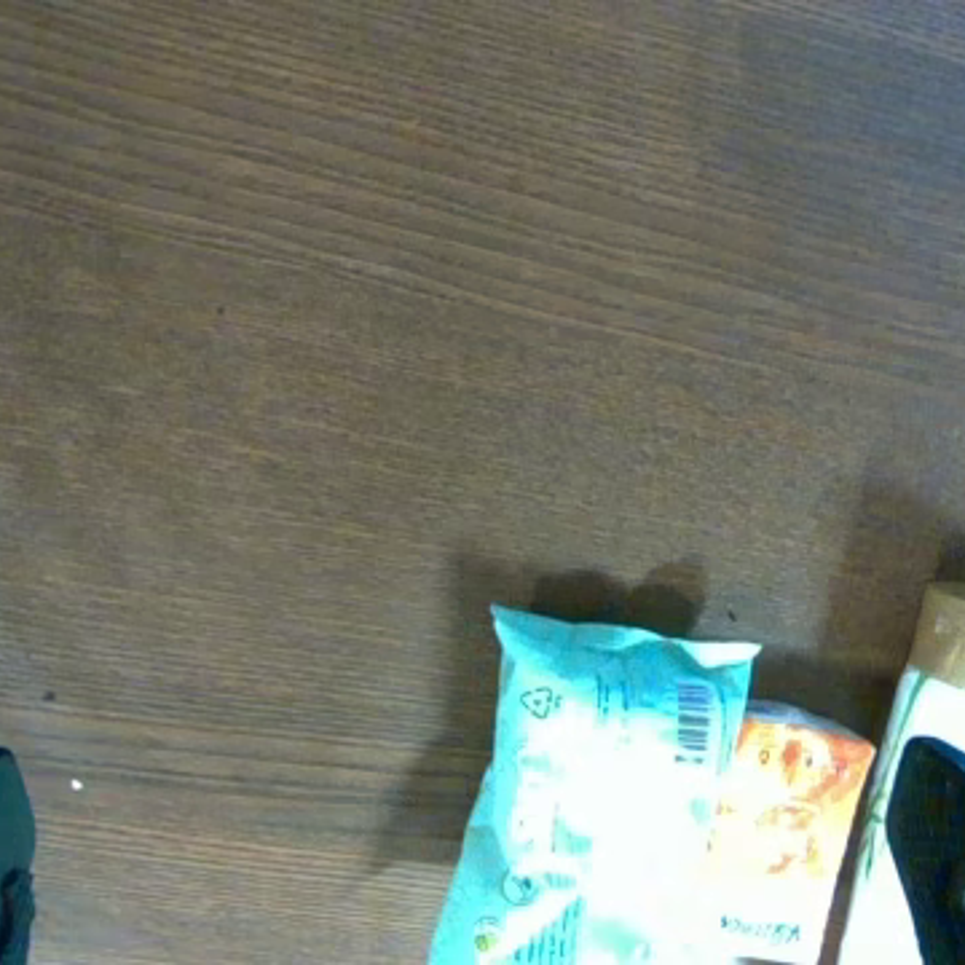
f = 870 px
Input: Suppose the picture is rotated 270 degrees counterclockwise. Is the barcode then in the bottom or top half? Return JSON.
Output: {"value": "bottom"}
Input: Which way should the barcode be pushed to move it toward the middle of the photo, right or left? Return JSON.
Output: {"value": "left"}
